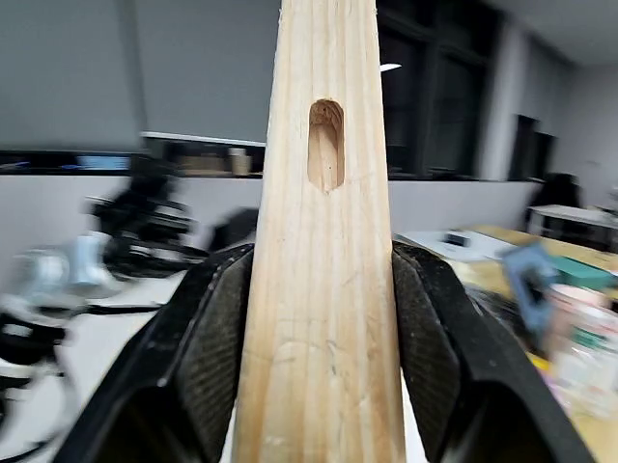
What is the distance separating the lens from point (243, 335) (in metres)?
0.080

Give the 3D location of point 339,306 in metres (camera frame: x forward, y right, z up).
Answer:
(0.076, 0.006, -0.017)

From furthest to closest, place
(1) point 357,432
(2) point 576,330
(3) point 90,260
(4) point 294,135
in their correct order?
(2) point 576,330
(3) point 90,260
(4) point 294,135
(1) point 357,432

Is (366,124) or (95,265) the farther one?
(95,265)

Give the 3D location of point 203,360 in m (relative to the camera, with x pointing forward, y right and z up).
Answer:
(0.058, -0.022, -0.024)

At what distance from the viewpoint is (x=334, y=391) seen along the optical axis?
0.069m

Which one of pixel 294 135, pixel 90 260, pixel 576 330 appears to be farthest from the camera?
pixel 576 330

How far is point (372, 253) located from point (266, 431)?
5.0 cm

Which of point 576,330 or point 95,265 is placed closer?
point 95,265

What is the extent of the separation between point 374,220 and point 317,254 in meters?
0.020

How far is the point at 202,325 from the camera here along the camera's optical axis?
5.8 centimetres

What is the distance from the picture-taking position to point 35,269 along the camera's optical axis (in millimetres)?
281

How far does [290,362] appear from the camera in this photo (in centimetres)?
7.1

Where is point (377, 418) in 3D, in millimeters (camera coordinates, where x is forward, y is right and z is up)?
(68, 14, -41)

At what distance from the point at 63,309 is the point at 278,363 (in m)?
0.332

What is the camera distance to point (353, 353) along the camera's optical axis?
7.2 centimetres

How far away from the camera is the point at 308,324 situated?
0.242ft

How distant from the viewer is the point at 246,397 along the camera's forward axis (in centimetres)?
6.9

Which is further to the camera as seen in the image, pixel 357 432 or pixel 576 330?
pixel 576 330

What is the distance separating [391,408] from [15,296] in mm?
377

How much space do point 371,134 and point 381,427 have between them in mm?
82

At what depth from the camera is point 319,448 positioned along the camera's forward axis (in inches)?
2.57

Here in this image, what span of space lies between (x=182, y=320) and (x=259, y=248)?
3.0 cm
